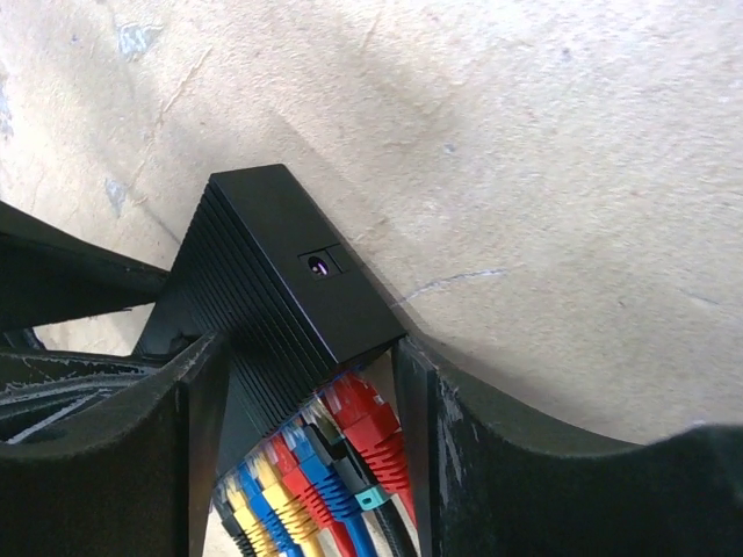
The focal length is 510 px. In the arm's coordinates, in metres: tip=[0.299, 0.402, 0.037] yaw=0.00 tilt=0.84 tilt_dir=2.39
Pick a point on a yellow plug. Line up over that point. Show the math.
Yellow plug: at (253, 530)
Spot straight below the gripper: (309, 374)
Error right in the picture ≈ -0.031 m
Error up in the picture ≈ -0.076 m
Picture right, in the arm's axes = (cos(yaw), sin(yaw)) = (cos(0.00), sin(0.00)) = (1.000, 0.000)
Picture up, in the arm's axes = (-sin(yaw), cos(yaw)) = (0.000, 1.000)
Move = error right × picture right + error up × picture up = -0.031 × (1.000, 0.000) + (-0.076) × (0.000, 1.000) = (-0.031, -0.076) m
Goal = tip + move = (0.299, 0.402) + (-0.031, -0.076) = (0.268, 0.326) m
Length of the move = √((-0.031)² + (-0.076)²) = 0.082 m
Lined up to begin with (within 0.02 m)? 0.082 ≥ 0.02, so no
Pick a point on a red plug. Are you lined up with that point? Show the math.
Red plug: at (362, 414)
Spot straight below the gripper: (309, 374)
Error right in the picture ≈ 0.018 m
Error up in the picture ≈ -0.007 m
Picture right, in the arm's axes = (cos(yaw), sin(yaw)) = (cos(0.00), sin(0.00)) = (1.000, 0.000)
Picture up, in the arm's axes = (-sin(yaw), cos(yaw)) = (0.000, 1.000)
Move = error right × picture right + error up × picture up = 0.018 × (1.000, 0.000) + (-0.007) × (0.000, 1.000) = (0.018, -0.007) m
Goal = tip + move = (0.299, 0.402) + (0.018, -0.007) = (0.317, 0.395) m
Length of the move = √(0.018² + (-0.007)²) = 0.019 m
Lined up (within 0.02 m)? 0.019 < 0.02, so yes
